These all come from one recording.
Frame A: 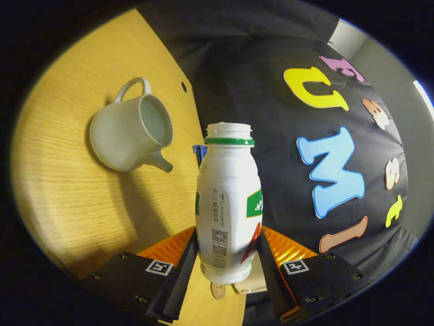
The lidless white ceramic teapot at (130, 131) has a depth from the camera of 10 cm.
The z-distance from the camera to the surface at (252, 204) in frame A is 9 cm.
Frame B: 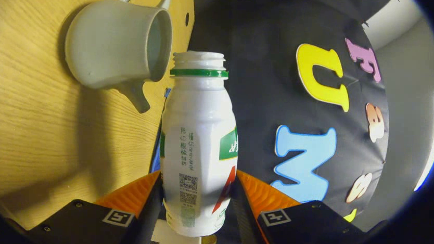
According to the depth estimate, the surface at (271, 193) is 10 cm from the camera.
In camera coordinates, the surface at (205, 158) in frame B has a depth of 10 cm.
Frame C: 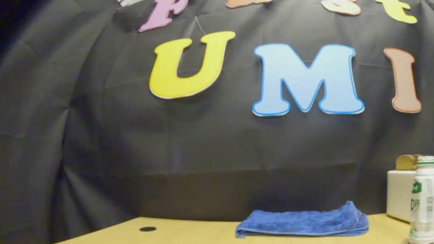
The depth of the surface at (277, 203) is 63 cm.
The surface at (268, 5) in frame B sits 59 cm from the camera.
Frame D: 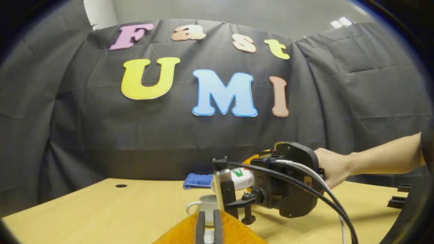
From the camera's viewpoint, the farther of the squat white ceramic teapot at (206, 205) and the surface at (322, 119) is the surface at (322, 119).
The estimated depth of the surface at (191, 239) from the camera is 6 cm.
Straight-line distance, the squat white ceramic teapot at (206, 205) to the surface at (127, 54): 111 cm.
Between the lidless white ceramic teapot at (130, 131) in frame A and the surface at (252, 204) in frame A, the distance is 12 cm.
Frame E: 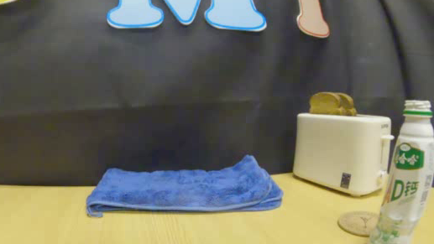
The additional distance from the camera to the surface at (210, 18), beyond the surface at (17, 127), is 12 cm.
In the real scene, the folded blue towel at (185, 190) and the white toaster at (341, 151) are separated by 34 cm, point to point.
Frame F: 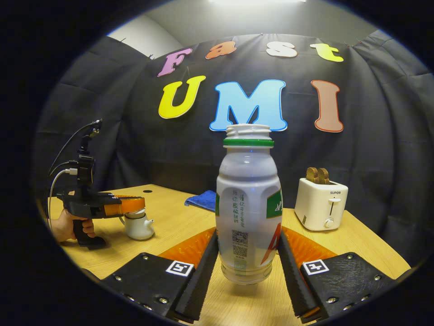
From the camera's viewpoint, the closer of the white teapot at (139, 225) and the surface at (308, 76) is the white teapot at (139, 225).
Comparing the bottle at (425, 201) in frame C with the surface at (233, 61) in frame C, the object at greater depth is the surface at (233, 61) in frame C.
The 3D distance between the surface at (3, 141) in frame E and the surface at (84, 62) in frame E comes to 28 cm.
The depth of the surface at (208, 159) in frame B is 10 cm.
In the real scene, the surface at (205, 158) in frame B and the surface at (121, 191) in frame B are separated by 7 cm, point to point.
